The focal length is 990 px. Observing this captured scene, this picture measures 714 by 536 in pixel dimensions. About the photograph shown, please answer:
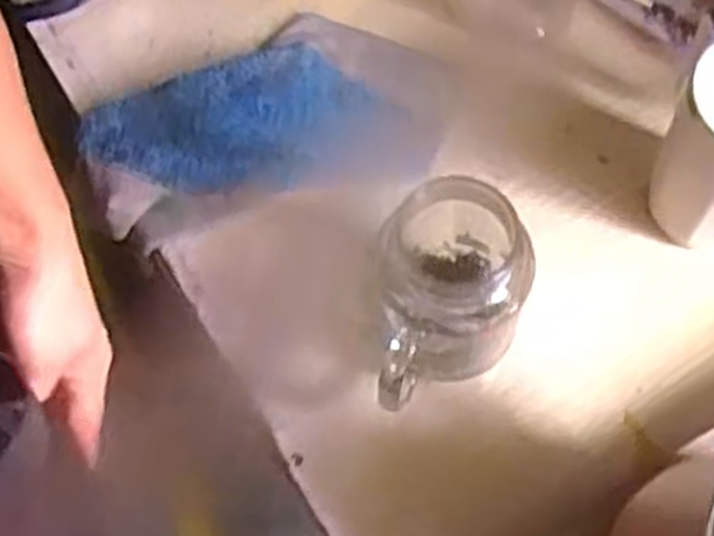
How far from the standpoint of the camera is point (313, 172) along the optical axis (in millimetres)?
685

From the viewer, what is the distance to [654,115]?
696 millimetres

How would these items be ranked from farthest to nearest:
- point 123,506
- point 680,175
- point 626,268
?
point 123,506, point 626,268, point 680,175

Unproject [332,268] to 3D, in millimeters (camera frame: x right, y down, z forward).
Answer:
(-16, 0, 662)

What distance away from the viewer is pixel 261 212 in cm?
67.8

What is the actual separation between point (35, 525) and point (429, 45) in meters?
0.445

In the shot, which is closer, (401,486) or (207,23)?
(401,486)

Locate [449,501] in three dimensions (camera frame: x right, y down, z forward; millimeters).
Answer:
(55, 137, 590)

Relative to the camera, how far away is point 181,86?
67.4 centimetres

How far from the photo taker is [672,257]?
0.654m

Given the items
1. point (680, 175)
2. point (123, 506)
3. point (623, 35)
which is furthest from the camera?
point (123, 506)

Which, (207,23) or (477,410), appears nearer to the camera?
(477,410)

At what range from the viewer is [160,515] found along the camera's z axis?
1.285 meters

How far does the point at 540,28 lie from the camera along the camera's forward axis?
739 millimetres

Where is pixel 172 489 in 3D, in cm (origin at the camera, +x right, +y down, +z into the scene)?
(-23.0, 27.7, 128.5)

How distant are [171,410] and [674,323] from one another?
78.6 centimetres

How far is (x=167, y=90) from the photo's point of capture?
67.6 centimetres

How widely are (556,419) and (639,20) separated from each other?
1.004ft

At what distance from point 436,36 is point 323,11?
0.089 m

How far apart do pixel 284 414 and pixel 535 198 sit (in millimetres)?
222

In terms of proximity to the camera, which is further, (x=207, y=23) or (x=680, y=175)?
(x=207, y=23)

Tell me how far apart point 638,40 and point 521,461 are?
32.8cm

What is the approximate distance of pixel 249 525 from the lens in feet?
4.184
